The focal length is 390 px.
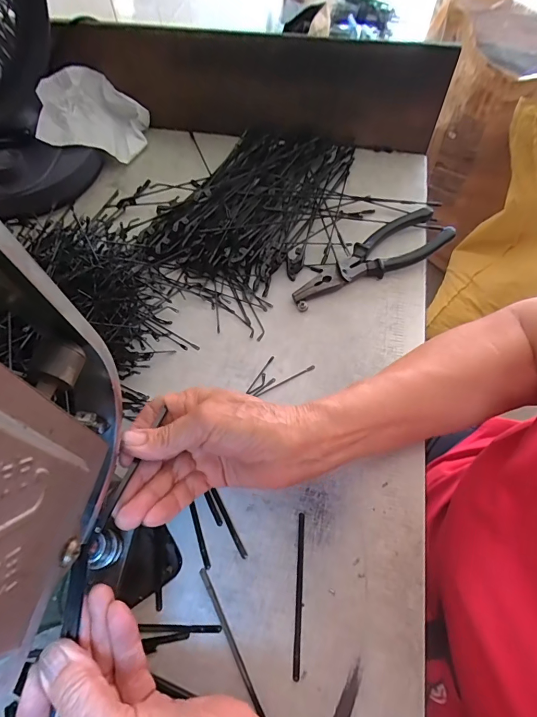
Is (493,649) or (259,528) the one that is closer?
(493,649)

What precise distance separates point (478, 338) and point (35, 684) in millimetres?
337

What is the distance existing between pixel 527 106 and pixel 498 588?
2.941 ft

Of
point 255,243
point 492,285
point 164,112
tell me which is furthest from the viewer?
point 492,285

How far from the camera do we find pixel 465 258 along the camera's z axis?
3.684 ft

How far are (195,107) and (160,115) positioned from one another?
6.1 cm

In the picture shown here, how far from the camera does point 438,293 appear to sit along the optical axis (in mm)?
1165

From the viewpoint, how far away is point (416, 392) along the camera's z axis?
0.27 meters

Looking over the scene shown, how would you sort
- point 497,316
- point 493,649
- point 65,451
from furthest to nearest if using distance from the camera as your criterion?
1. point 497,316
2. point 493,649
3. point 65,451

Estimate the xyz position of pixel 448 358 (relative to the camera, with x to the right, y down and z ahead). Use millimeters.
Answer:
(131, 0, 286)

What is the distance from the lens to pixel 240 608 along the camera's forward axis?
0.27 meters

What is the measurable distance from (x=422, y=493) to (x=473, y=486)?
4.5cm

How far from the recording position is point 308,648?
0.848 ft

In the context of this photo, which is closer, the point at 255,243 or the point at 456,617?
the point at 456,617

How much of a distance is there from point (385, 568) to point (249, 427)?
0.15 meters

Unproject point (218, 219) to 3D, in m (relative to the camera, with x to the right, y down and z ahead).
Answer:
(-0.053, -0.147, 0.414)

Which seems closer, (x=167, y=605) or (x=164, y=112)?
(x=167, y=605)

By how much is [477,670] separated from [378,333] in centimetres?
25.6

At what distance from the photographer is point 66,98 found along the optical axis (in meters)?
0.47

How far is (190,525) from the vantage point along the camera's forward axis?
0.29 metres

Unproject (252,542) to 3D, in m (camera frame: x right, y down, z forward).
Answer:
(-0.012, 0.136, 0.289)

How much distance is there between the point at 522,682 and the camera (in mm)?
209

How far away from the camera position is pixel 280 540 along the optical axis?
28.9cm
